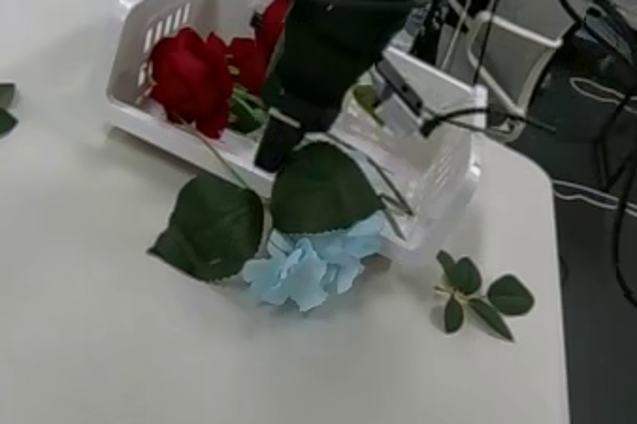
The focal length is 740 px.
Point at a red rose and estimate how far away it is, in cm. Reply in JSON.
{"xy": [189, 78], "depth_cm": 69.1}
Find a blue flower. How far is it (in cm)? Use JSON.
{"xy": [306, 274], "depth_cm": 60.3}
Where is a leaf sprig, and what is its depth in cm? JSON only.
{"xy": [462, 287], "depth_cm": 75.1}
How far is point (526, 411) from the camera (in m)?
0.659
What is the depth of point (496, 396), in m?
0.657
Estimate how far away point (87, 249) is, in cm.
58.7
